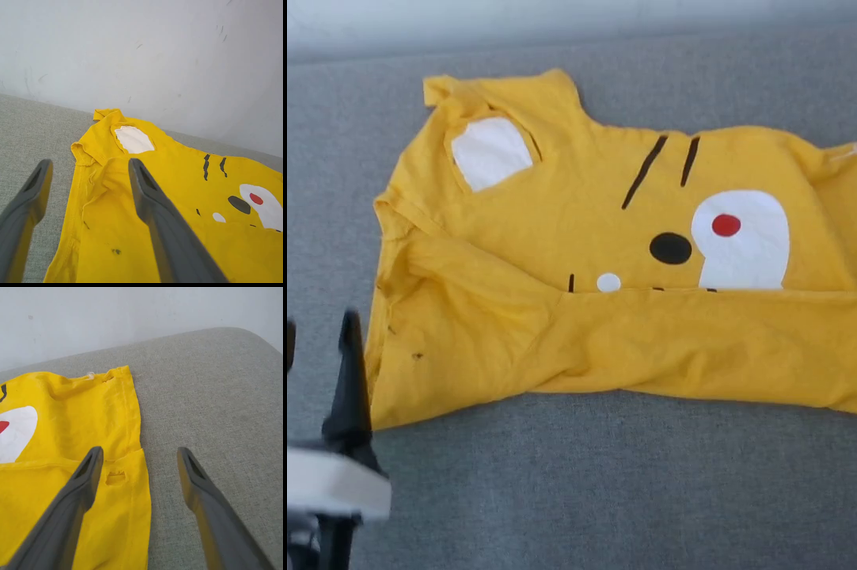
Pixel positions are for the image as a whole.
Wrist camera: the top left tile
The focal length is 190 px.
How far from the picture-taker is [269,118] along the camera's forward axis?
66.1 centimetres

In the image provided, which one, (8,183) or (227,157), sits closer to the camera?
(8,183)

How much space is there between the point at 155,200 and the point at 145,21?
0.426 m

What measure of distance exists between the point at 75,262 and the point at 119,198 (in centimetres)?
8.1

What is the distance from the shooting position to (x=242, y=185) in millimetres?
351

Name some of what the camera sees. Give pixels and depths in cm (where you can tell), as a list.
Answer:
- garment (181,204)
- pale wall (123,50): 43.4 cm

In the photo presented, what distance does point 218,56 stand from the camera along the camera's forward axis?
1.624 feet

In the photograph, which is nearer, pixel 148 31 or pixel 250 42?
pixel 148 31

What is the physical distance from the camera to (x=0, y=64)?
38.6 cm

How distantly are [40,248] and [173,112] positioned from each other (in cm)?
49.0

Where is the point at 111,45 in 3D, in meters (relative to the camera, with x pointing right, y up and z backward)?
(-0.065, 0.214, -0.419)

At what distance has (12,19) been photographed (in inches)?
13.30

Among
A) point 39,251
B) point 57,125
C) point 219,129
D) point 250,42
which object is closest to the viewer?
point 39,251

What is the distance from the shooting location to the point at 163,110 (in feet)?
1.859

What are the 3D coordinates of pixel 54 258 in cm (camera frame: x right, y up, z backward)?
(-6.8, -9.4, -14.5)

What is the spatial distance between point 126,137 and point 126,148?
24 mm

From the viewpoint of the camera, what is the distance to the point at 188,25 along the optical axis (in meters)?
0.432

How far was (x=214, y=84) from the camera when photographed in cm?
54.5
